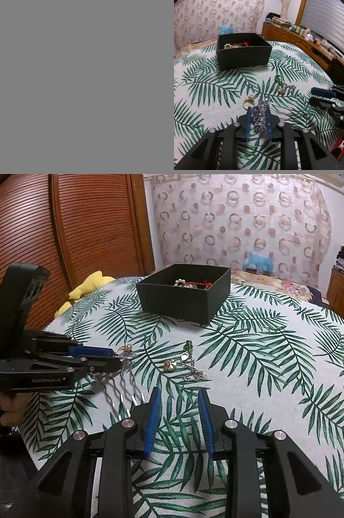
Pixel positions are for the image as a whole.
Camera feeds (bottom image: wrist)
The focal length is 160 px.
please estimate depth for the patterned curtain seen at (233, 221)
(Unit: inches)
57
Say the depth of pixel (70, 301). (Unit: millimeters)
651
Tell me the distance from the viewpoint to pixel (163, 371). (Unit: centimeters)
18
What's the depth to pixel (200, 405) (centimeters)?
11
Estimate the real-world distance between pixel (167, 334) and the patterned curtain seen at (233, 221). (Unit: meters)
2.05
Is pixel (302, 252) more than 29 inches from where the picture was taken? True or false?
True.
